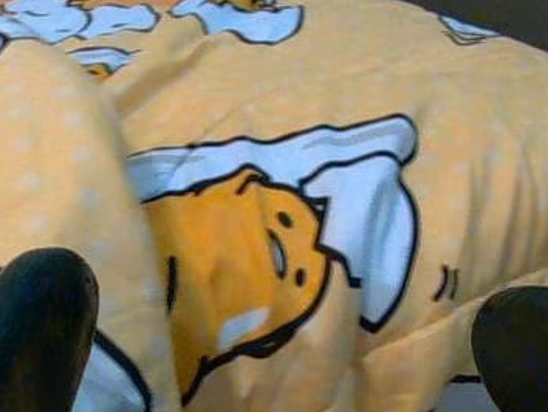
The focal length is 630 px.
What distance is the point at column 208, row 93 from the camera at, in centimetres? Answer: 47.6 cm.
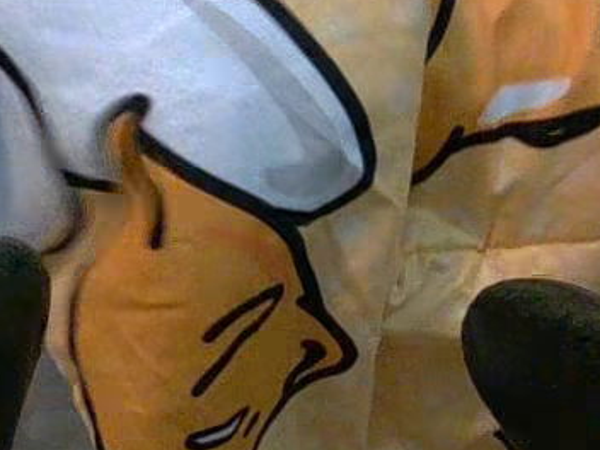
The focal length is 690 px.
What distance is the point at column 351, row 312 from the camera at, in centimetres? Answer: 26.1 cm.
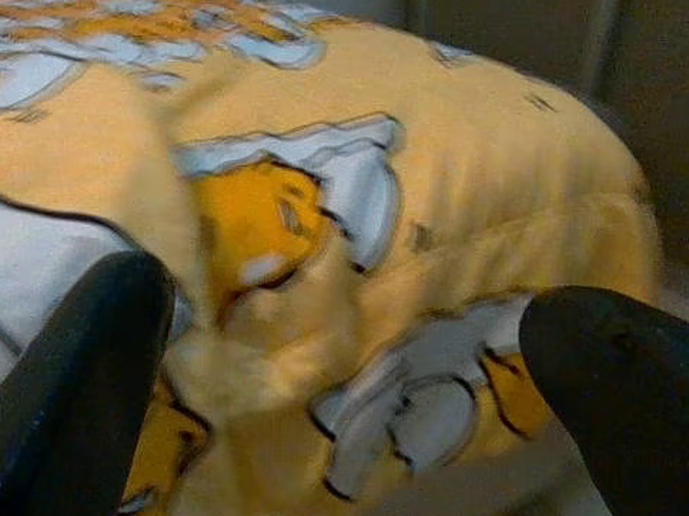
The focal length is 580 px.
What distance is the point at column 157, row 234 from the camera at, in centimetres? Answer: 33.6 cm.
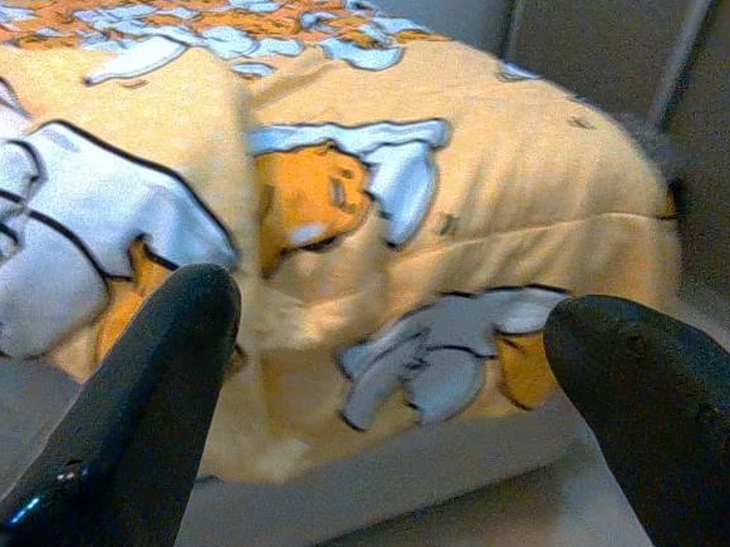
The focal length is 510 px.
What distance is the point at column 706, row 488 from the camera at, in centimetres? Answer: 6.8 cm.
